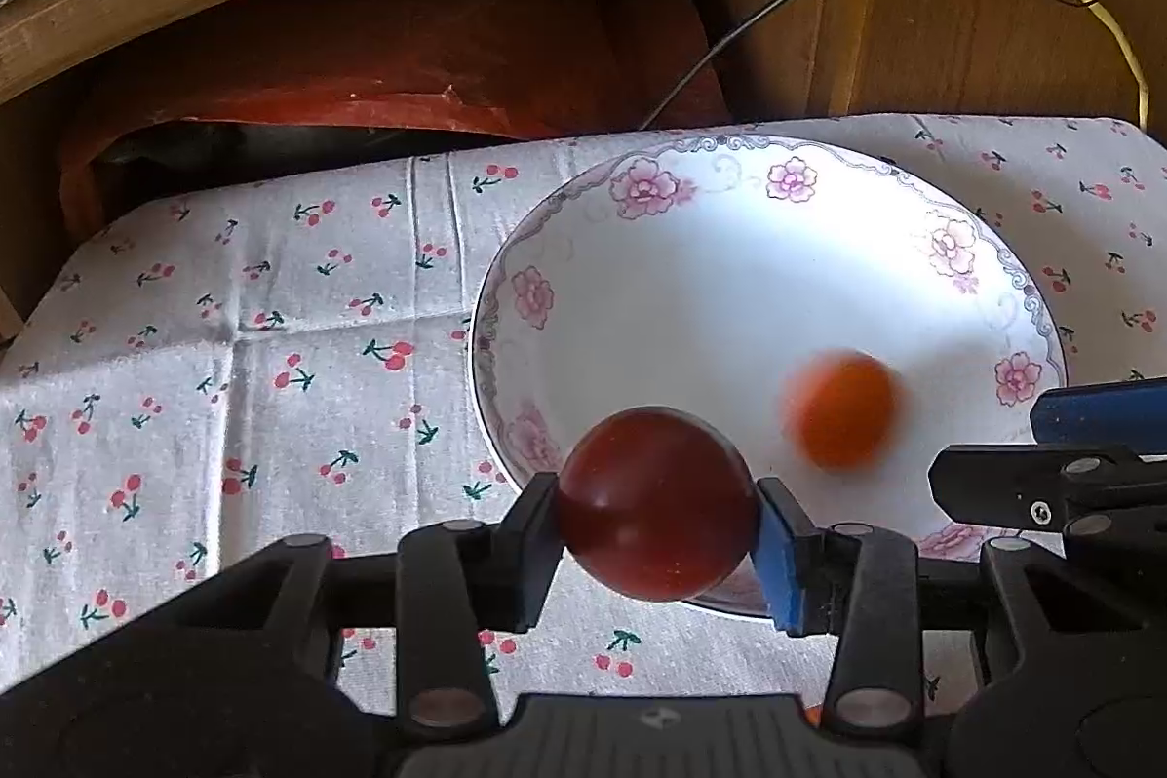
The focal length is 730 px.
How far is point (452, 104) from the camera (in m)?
0.28
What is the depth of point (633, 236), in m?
0.26
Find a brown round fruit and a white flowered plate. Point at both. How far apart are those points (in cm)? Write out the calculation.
Brown round fruit: pixel (655, 497), depth ≈ 12.9 cm
White flowered plate: pixel (682, 277), depth ≈ 25.6 cm
Offset in the image plane ≈ 4.8 cm
Depth offset = 25.6 − 12.9 = 12.7 cm
Distance = √(offset in the image plane² + depth offset²) = √(4.8² + 12.7²) = 13.6 cm
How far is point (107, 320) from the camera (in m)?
0.24
